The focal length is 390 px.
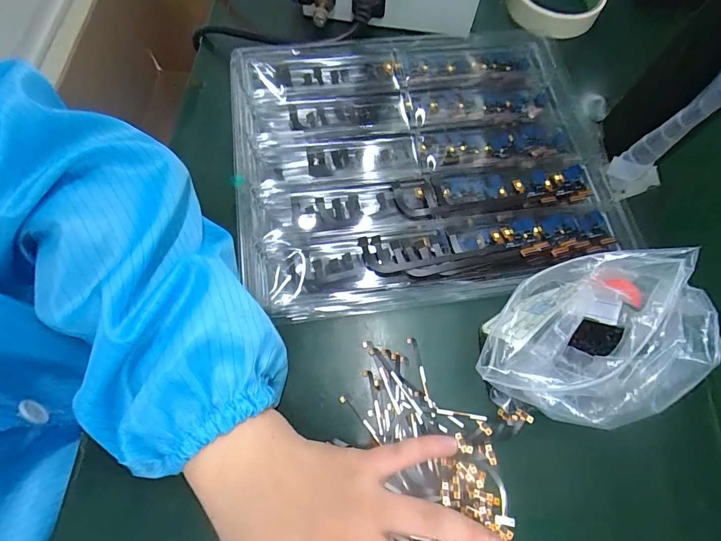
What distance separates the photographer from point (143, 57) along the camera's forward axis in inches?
32.46

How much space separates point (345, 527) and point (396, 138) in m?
0.255

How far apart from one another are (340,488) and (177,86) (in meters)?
0.911

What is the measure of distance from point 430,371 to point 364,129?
7.35 inches

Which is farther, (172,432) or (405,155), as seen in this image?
(405,155)

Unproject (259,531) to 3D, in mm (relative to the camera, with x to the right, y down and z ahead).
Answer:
(-47, 122, 181)

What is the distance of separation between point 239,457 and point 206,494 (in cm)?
2.4

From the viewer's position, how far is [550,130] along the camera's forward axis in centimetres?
31.2

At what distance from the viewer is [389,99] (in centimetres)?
31.6

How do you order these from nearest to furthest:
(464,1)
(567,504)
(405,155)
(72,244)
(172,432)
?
(172,432) → (72,244) → (567,504) → (405,155) → (464,1)

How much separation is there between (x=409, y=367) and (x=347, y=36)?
0.264 metres

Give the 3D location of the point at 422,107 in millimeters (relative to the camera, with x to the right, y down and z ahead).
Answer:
(51, -134, 320)

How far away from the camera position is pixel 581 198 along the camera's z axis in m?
0.284

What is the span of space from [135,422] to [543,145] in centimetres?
32.6

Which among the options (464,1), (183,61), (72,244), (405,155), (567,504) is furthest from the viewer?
(183,61)

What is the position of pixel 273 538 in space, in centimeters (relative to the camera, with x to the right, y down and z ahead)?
(-4.0, 12.5, 18.1)

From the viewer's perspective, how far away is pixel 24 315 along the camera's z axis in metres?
0.219

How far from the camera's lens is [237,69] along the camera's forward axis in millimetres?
315

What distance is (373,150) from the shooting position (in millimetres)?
300

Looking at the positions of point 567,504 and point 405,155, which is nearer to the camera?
point 567,504

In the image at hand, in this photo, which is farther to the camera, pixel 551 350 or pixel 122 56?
pixel 122 56

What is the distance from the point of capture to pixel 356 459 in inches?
8.22

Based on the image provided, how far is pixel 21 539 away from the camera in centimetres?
22.9
